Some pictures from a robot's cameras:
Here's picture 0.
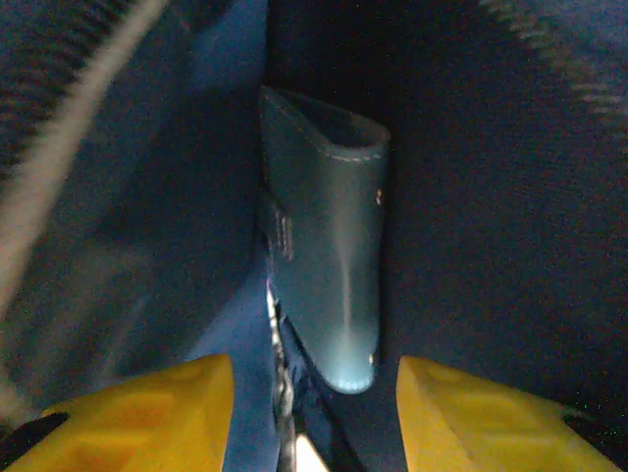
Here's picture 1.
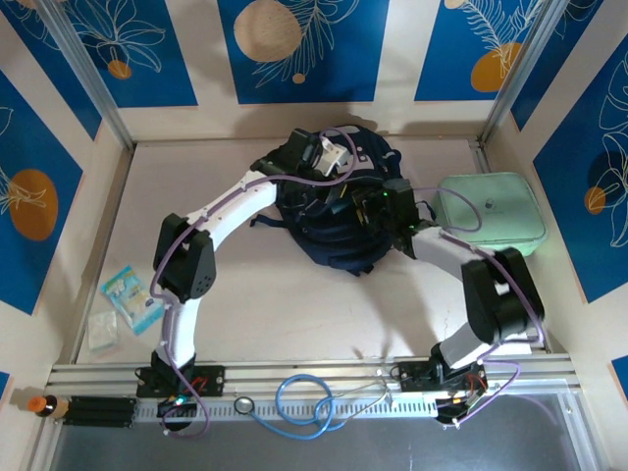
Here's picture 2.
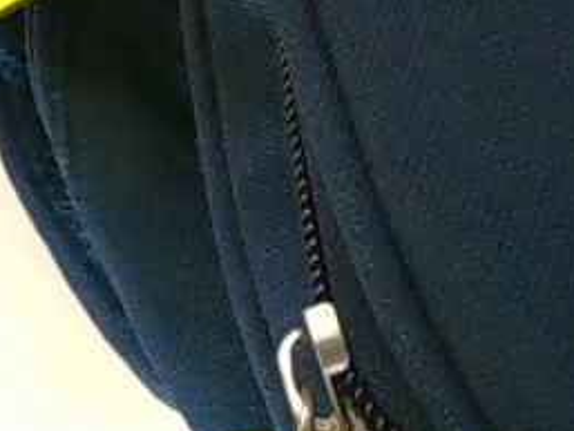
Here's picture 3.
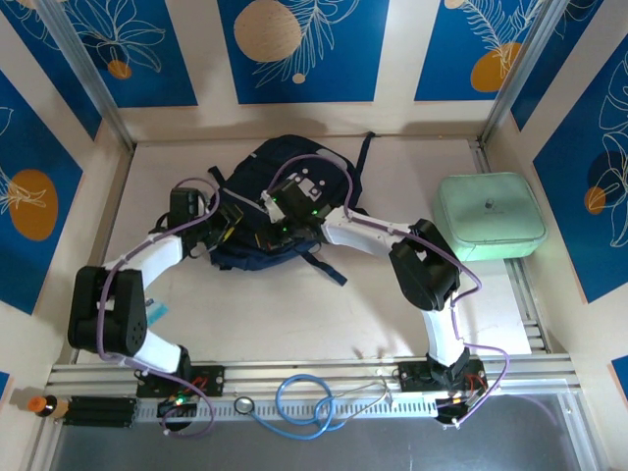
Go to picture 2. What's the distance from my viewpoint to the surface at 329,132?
approximately 9.1 centimeters
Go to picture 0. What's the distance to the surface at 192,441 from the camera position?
approximately 6.5 centimeters
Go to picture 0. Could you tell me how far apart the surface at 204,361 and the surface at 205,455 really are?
approximately 1.9 centimeters
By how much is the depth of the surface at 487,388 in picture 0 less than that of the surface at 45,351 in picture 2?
18.5 centimeters
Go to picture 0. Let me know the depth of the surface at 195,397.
approximately 7.0 centimeters
